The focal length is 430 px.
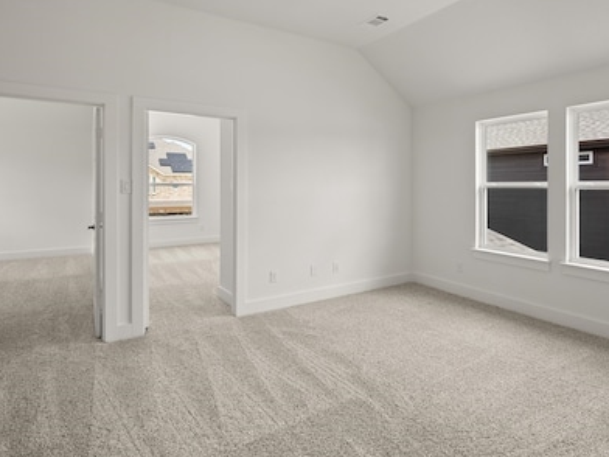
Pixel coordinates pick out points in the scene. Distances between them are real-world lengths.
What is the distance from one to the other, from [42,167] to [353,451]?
783 cm

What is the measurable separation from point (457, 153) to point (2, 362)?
4.48 m

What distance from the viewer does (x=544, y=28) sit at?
3.17 meters

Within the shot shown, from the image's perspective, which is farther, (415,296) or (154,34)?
(415,296)

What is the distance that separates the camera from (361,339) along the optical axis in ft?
12.0

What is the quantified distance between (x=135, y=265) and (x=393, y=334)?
88.8 inches

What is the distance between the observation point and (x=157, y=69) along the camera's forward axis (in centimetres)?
382

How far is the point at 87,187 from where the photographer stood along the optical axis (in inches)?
330

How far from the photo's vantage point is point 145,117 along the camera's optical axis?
3834 mm

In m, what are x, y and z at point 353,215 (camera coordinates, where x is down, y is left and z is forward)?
(-0.17, -0.60, 4.99)

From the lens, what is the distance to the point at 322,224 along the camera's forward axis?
4.80 metres

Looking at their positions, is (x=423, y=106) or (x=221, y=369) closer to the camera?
(x=221, y=369)

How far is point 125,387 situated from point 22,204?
6.24m

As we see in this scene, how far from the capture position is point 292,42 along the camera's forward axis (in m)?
4.39

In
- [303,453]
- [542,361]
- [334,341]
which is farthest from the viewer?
[334,341]

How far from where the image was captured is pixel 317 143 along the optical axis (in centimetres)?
467

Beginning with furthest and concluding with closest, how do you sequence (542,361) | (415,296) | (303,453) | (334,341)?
(415,296), (334,341), (542,361), (303,453)

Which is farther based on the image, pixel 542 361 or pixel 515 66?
pixel 515 66

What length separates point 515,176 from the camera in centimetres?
435

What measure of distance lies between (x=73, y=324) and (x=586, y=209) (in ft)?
16.1

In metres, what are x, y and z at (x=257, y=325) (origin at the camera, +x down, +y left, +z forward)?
(0.87, 0.40, 4.12)

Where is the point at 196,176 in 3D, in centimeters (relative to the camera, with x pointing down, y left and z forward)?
(-116, 225, 960)

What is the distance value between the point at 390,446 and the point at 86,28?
368 cm
